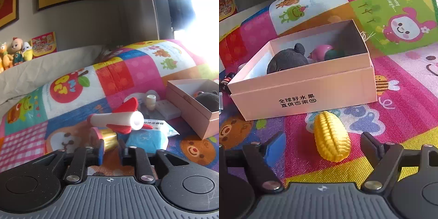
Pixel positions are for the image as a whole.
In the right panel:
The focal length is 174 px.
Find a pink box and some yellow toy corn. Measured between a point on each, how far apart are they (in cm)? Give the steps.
Pink box: pixel (304, 97), depth ~ 21.7 cm
Yellow toy corn: pixel (331, 138), depth ~ 15.4 cm
Difference in the image plane ~ 4.9 cm
Depth difference = 21.7 - 15.4 = 6.3 cm
Straight-line distance = sqrt(difference in the image plane**2 + depth difference**2) = sqrt(4.9**2 + 6.3**2) = 8.0 cm
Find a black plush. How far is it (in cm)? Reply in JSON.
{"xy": [285, 60], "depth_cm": 23.7}
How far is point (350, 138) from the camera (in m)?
0.180
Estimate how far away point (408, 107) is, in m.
0.193
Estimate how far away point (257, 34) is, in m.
0.427
